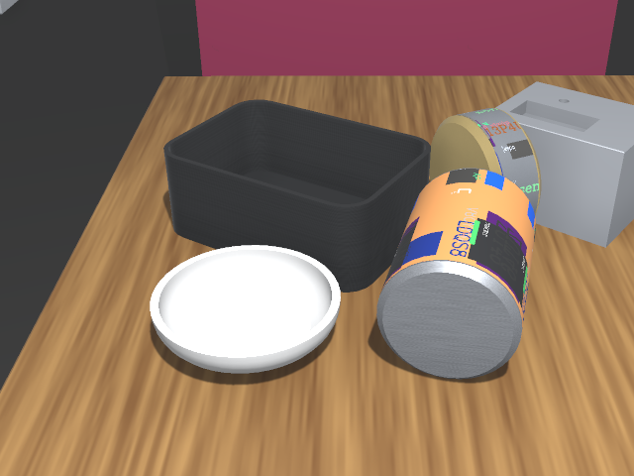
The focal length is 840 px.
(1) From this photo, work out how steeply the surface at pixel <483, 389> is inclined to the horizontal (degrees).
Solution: 0
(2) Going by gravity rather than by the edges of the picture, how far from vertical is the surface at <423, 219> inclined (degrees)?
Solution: 52
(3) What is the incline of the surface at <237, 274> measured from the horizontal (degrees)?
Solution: 49
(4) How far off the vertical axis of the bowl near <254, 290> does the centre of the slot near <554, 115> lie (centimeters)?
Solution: 24.6
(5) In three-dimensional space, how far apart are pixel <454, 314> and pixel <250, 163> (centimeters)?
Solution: 27.0
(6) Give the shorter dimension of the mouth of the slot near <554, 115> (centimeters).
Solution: 2.5
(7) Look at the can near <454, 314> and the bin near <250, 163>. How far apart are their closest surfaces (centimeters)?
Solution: 1.0
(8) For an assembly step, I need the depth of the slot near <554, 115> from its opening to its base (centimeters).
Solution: 1.0
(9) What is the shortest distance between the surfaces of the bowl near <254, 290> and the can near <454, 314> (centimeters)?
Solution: 2.4
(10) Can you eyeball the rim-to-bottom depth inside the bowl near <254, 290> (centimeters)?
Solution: 2.0
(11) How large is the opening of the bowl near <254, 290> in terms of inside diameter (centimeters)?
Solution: 9.6
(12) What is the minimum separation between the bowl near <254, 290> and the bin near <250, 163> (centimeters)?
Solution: 0.9
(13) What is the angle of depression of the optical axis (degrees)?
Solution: 32
